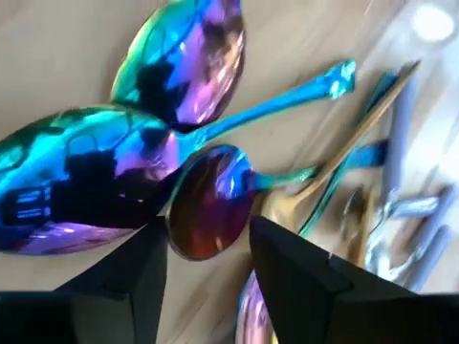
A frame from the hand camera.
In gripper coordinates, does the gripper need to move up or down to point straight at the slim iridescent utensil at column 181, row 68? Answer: Shift up.
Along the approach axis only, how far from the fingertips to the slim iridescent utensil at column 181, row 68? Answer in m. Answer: Approximately 0.007 meters.
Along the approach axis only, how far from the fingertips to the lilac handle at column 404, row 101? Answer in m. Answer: Approximately 0.126 meters.
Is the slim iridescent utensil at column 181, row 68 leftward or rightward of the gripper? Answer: That's left.
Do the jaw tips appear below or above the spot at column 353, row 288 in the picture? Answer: The jaw tips appear above the spot at column 353, row 288 in the picture.
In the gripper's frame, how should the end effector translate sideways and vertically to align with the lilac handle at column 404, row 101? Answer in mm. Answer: Go 144 millimeters to the right and 28 millimeters up.
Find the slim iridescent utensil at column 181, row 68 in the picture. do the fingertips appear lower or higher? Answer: In the picture, the fingertips appear lower than the slim iridescent utensil at column 181, row 68.
